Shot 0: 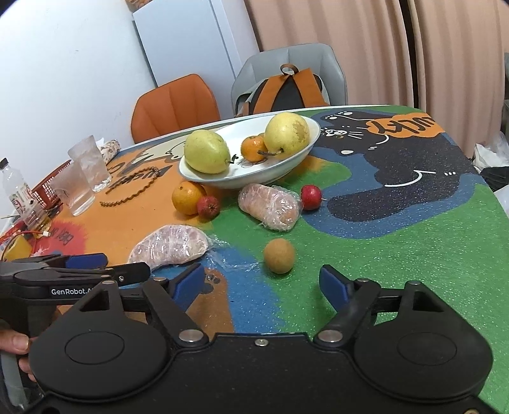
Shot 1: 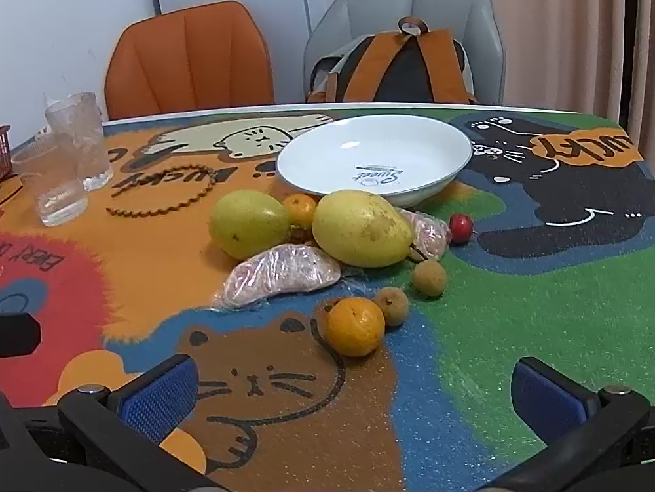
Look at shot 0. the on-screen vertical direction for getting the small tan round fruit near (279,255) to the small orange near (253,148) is up
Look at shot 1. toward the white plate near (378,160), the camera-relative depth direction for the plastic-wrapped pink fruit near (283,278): farther
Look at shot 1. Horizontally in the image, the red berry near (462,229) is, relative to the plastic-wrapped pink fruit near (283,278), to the right.
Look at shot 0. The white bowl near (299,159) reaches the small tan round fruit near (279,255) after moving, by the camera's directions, 0.030 meters left, 0.094 meters down and 0.087 meters back.
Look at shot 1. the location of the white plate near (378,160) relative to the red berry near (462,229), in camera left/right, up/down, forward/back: 0.063 meters left, 0.083 meters up and 0.150 meters forward
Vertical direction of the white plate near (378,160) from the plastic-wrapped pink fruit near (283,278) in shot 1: up
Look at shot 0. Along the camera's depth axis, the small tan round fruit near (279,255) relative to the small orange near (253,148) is closer.
